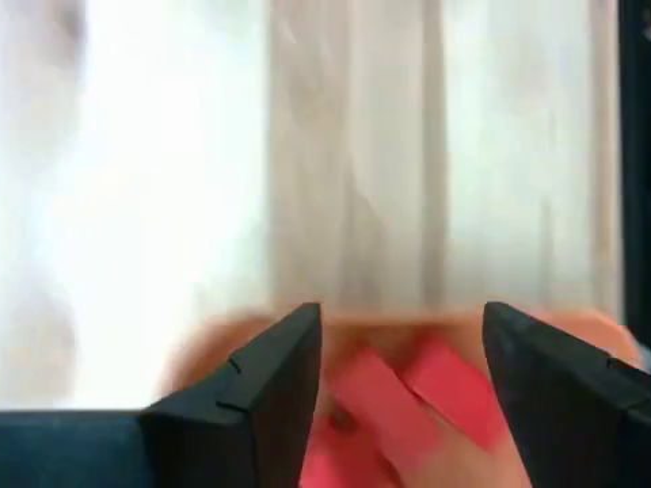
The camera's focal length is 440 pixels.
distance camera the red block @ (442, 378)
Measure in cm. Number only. 22.6
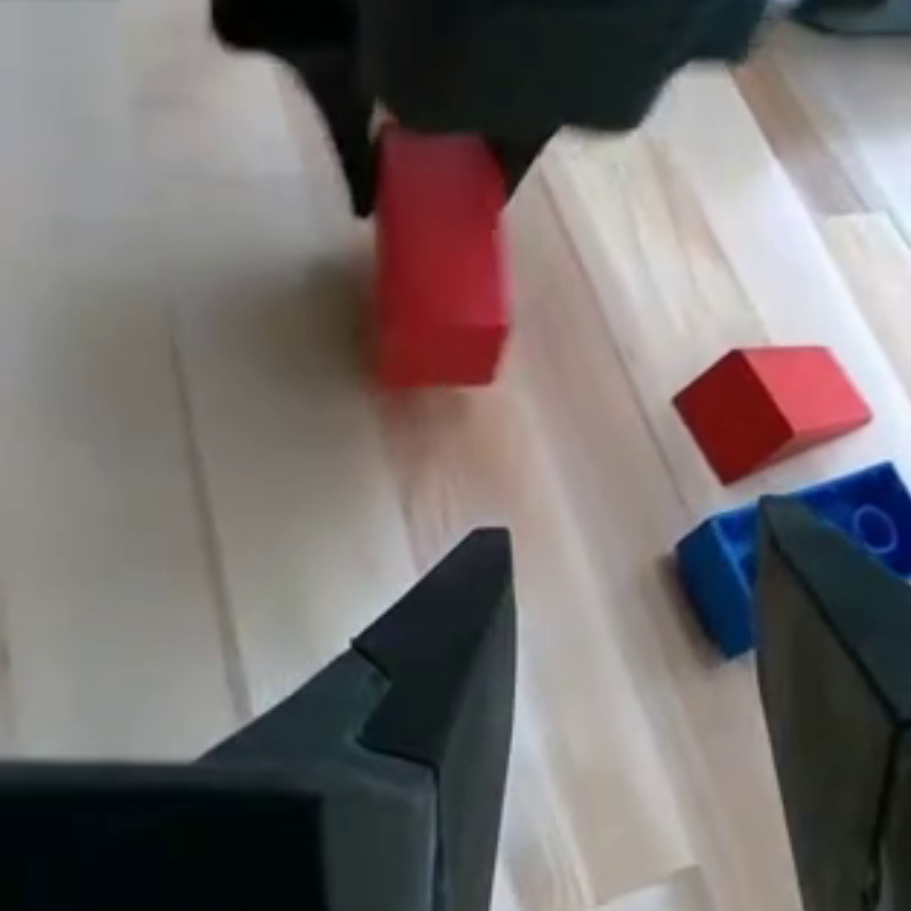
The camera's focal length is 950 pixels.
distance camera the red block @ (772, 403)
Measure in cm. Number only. 25.2
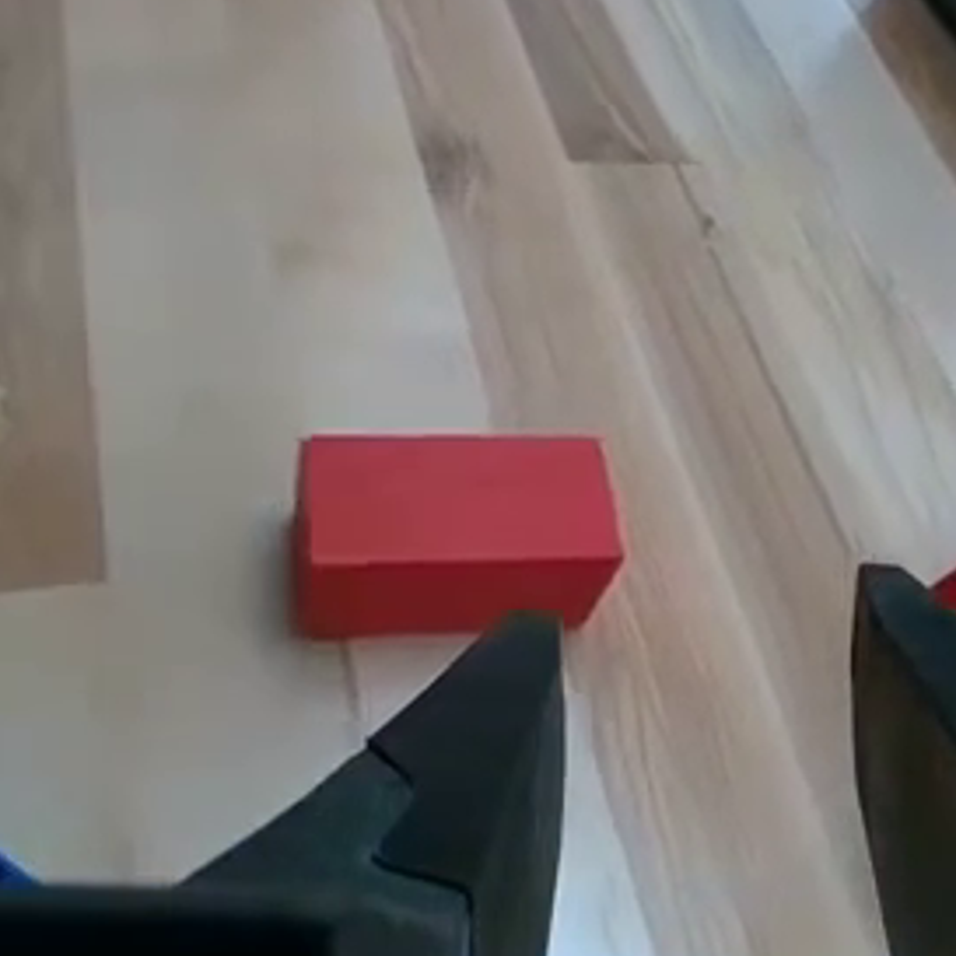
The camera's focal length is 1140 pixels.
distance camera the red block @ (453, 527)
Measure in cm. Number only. 21.2
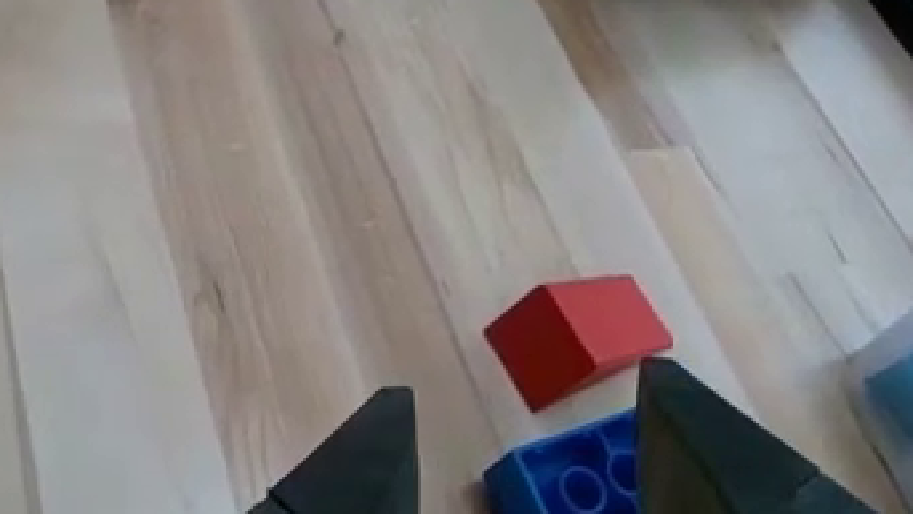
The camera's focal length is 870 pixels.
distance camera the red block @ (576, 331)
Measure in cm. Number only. 24.6
